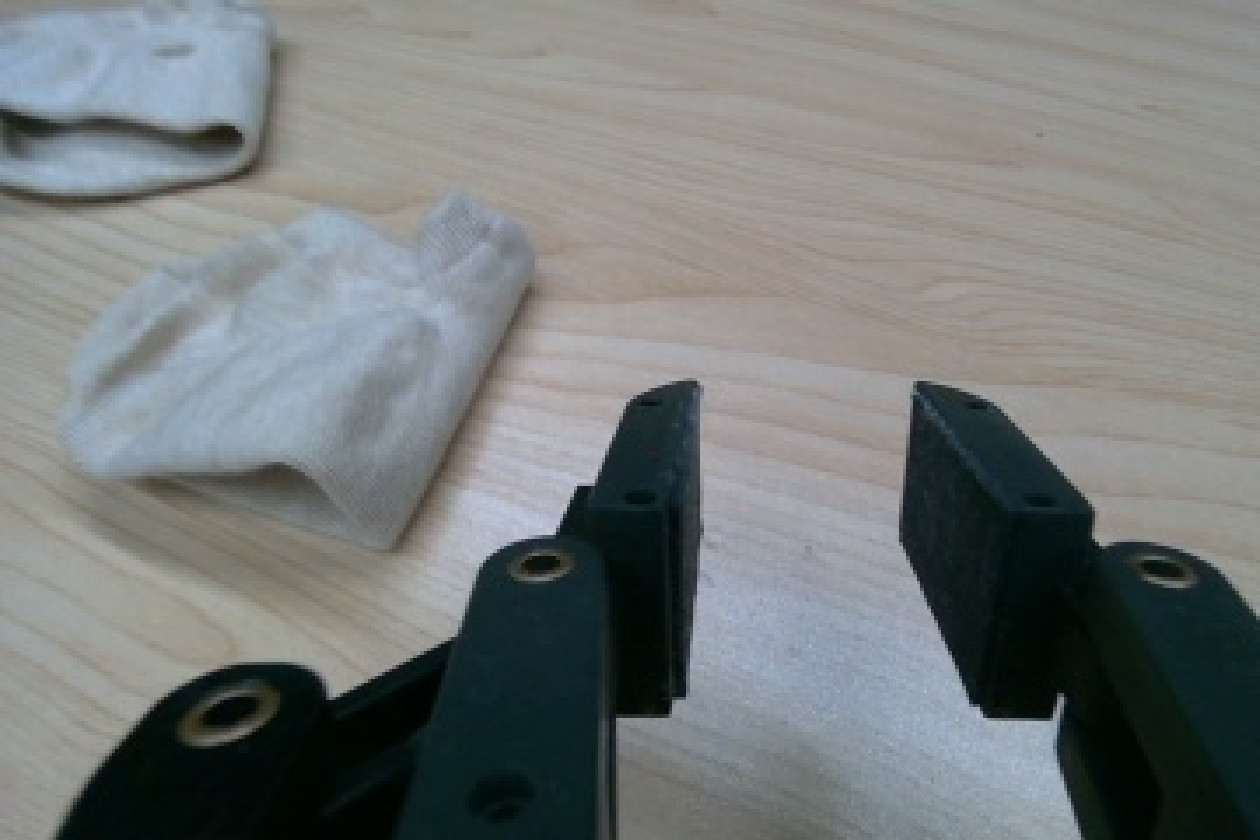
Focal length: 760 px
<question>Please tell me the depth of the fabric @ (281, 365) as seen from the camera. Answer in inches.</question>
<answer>6.1 in</answer>
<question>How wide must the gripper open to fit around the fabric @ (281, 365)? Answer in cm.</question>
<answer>8.6 cm</answer>
